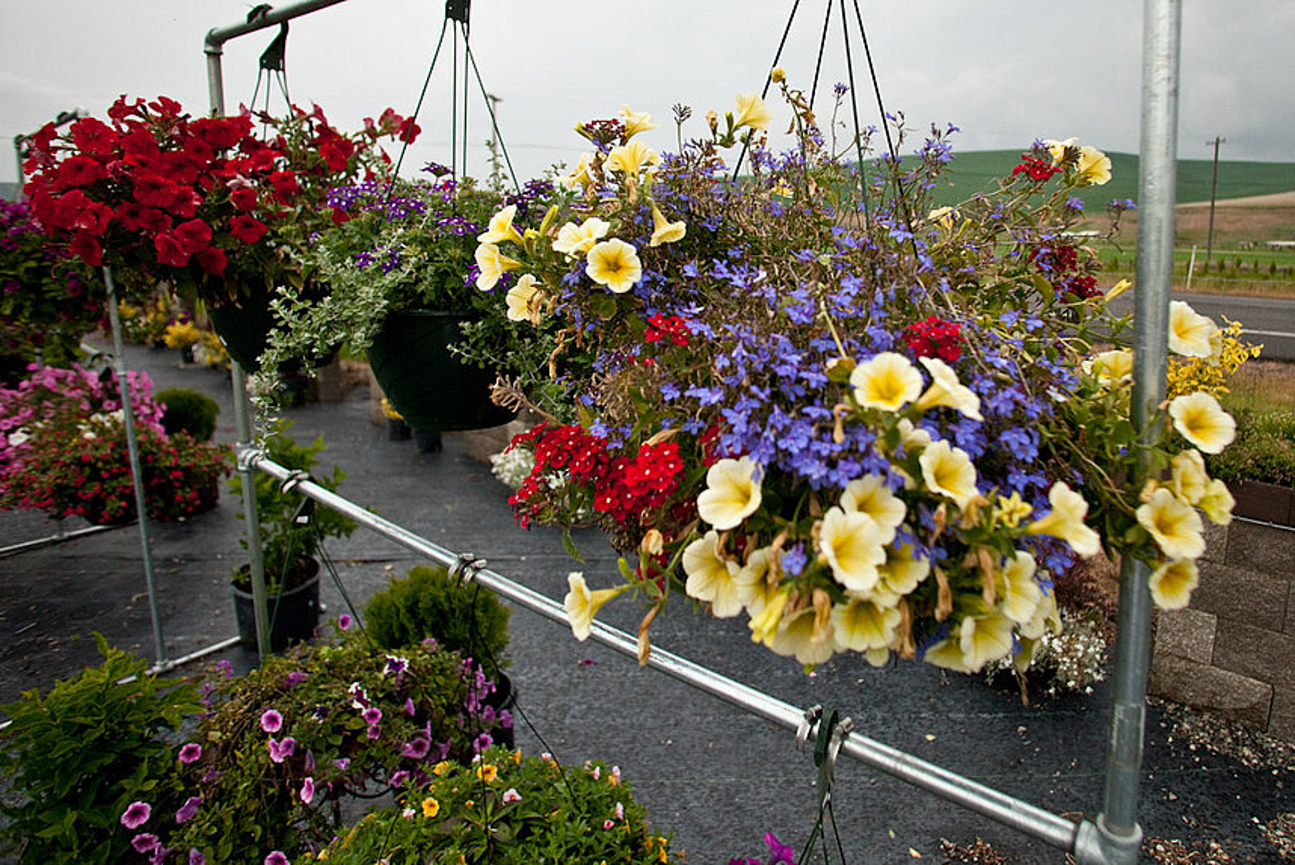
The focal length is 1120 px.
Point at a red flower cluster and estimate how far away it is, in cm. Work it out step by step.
Location: (183, 181)
Edges: (29, 197), (409, 130)
Size in pixels = sqrt((409 - 29)^2 + (197 - 130)^2) = 386 px
Physical size ≈ 62.3 cm
Distance = focal length * physical size / size in pixels = 1120 * 62.3 / 386 = 180.8 cm
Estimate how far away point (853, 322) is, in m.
1.080
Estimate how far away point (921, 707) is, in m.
3.029
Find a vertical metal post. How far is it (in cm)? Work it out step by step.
Location: (135, 461)
Edges: (104, 264), (162, 663)
Size in pixels = sqrt((162 - 104)^2 + (663 - 264)^2) = 403 px
Physical size ≈ 108.7 cm
Distance = focal length * physical size / size in pixels = 1120 * 108.7 / 403 = 302.1 cm
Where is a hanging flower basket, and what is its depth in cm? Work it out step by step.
Location: (432, 375)
Edges: (384, 323), (483, 427)
Size in pixels = sqrt((483 - 384)^2 + (427 - 323)^2) = 144 px
Physical size ≈ 21.2 cm
Distance = focal length * physical size / size in pixels = 1120 * 21.2 / 144 = 164.9 cm
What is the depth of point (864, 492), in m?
0.965
